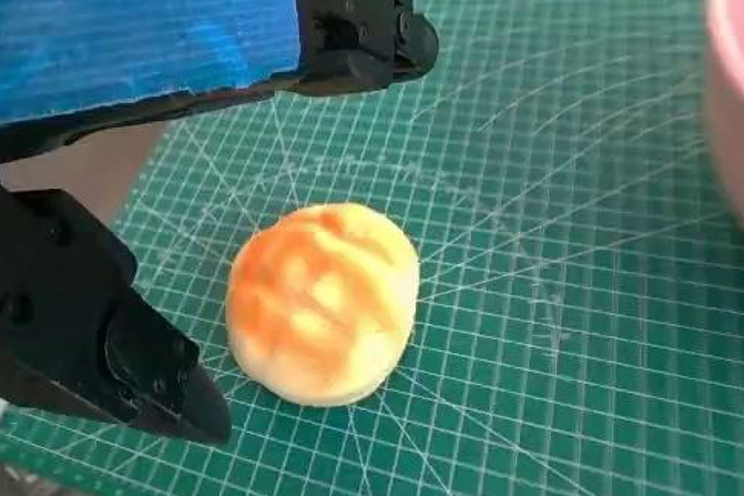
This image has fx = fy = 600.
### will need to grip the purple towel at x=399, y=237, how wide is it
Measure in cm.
No purple towel visible.

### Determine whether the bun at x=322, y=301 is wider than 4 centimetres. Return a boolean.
True

